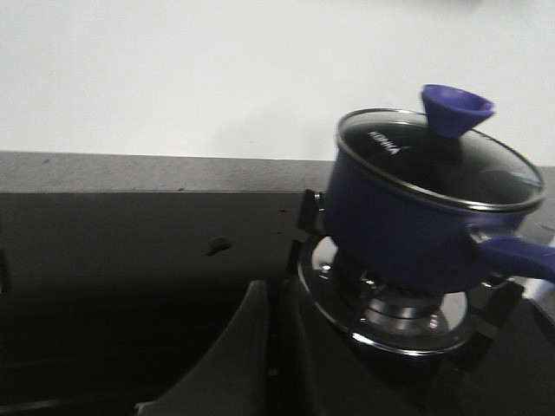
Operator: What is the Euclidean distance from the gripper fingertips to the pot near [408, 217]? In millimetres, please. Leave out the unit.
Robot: 206
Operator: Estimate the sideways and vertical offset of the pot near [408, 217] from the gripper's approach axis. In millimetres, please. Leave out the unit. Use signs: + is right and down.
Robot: [94, 51]
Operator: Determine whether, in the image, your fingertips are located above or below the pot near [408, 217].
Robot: below
